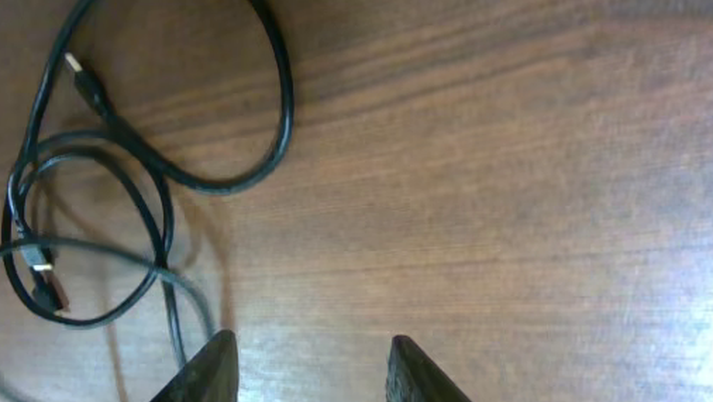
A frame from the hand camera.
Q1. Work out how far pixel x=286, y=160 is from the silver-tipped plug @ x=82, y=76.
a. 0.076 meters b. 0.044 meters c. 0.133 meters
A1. c.

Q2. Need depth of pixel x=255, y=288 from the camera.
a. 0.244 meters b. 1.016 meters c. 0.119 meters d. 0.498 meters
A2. a.

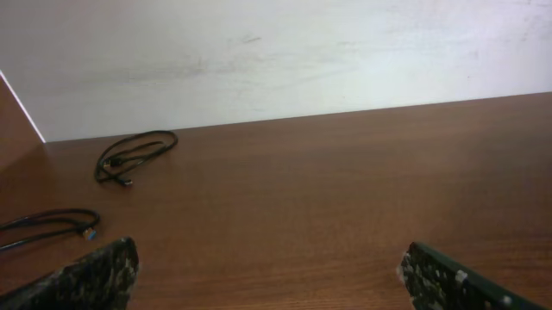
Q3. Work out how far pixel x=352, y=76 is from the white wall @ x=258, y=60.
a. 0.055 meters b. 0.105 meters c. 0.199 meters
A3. c.

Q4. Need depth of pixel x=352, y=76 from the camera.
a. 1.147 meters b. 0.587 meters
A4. b.

